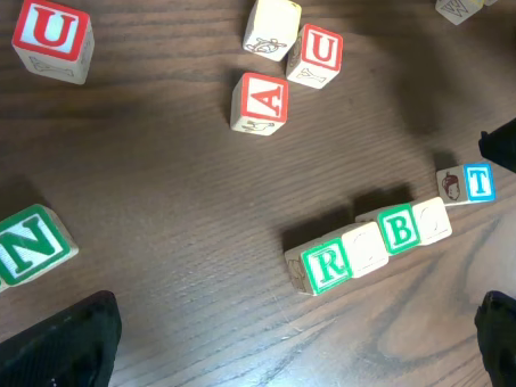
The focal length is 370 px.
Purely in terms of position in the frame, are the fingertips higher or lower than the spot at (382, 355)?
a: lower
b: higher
b: higher
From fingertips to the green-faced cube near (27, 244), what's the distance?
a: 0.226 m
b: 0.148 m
b: 0.148 m
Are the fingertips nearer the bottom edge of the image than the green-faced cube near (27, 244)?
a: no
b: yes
b: yes
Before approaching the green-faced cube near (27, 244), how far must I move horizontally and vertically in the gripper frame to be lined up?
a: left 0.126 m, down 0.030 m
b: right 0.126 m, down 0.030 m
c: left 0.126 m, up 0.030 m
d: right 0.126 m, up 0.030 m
a: left 0.126 m, down 0.030 m
